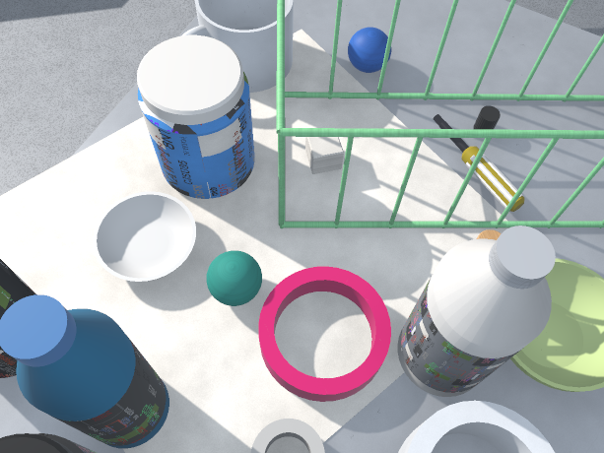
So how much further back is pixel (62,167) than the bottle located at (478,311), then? ~0.205 m
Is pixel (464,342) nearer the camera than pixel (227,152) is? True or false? true
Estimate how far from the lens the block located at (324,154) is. ~0.503 m
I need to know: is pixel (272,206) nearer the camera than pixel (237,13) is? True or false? true
